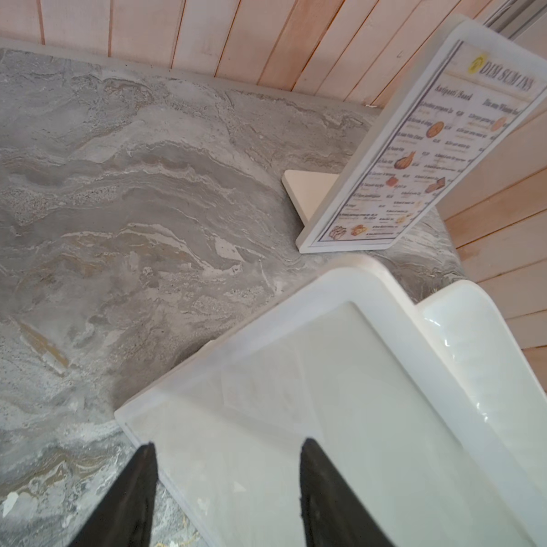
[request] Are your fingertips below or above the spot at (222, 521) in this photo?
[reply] above
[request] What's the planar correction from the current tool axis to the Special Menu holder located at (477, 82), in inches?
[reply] 7.5 in right, 4.3 in up
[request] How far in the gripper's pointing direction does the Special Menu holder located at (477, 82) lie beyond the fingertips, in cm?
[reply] 21.0 cm
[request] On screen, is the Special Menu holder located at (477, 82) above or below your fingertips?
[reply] above
